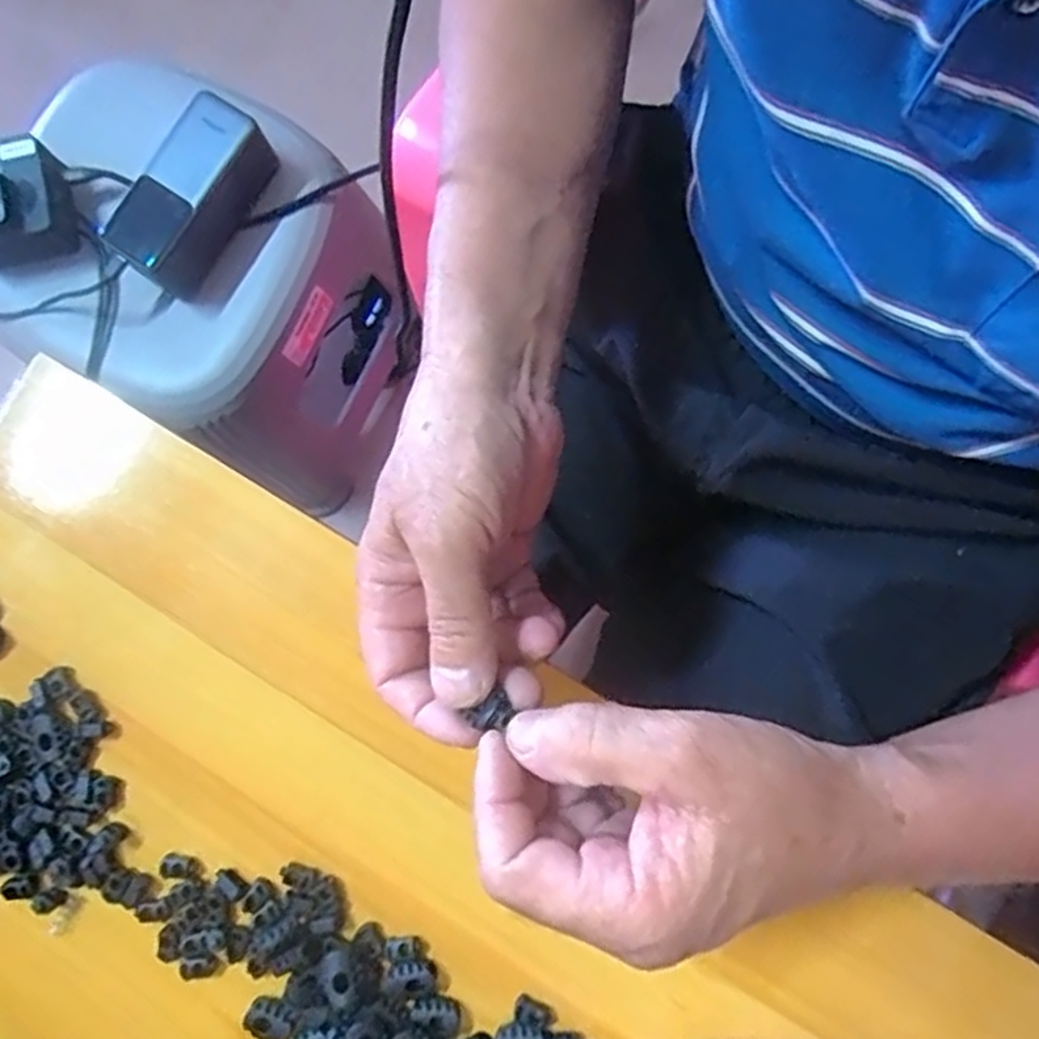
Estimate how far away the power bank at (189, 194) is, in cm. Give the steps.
Endpoints: (249, 115), (141, 273)
Real size: about 13.7 cm
Size in the image = sqrt((249 - 141)^2 + (273 - 115)^2) = 191 px
Focal length: about 790 px
Distance = focal length * real size / size in the image = 790 * 13.7 / 191 = 56.7 cm
